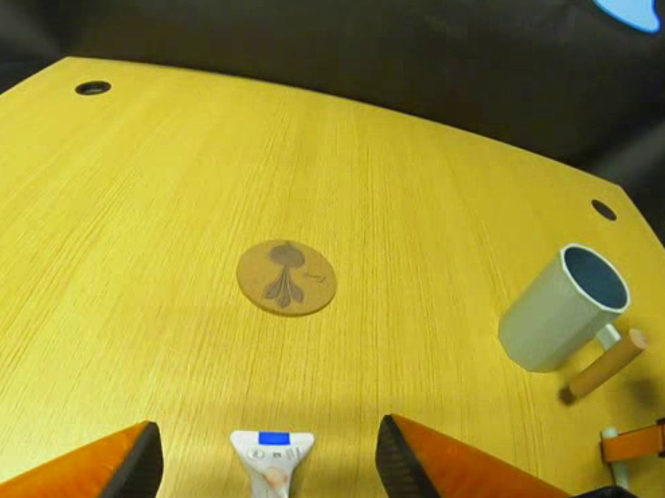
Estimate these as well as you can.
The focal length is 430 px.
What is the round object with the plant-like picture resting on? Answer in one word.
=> Table
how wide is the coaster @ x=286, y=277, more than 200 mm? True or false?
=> false
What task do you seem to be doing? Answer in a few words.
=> Probably putting the mug on the coaster
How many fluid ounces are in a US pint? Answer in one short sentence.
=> There are 16 US fluid ounces in a US pint.
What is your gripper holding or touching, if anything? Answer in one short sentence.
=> Your gripper doesn't appear to be holding anything, as its orange-tipped fingers are open.
